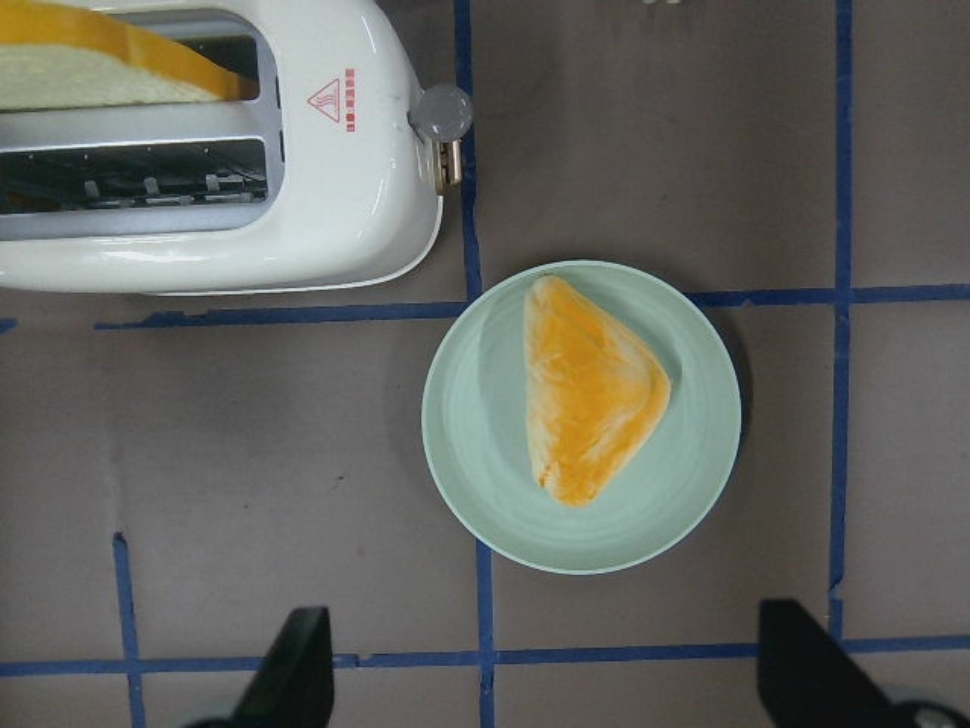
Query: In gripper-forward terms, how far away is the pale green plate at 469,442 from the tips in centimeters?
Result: around 29.8 cm
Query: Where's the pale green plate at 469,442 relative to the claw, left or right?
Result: left
